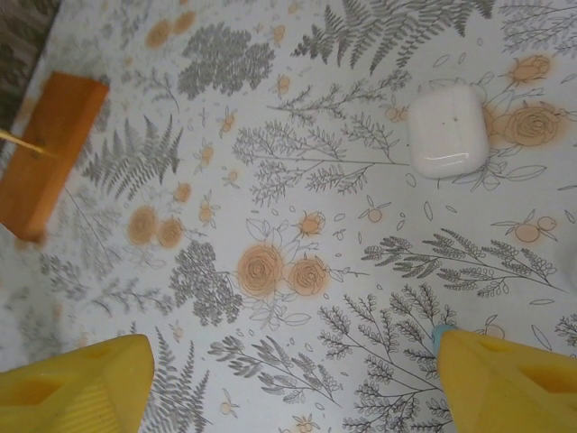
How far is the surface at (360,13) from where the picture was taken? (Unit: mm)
293

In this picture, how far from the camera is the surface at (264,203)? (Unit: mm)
289

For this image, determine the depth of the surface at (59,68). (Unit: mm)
517

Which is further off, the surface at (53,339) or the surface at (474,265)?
surface at (53,339)

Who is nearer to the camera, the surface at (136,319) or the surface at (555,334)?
surface at (555,334)

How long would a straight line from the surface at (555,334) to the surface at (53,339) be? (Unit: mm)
437

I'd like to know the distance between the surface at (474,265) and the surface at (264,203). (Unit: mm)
159

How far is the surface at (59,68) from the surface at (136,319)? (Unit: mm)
422

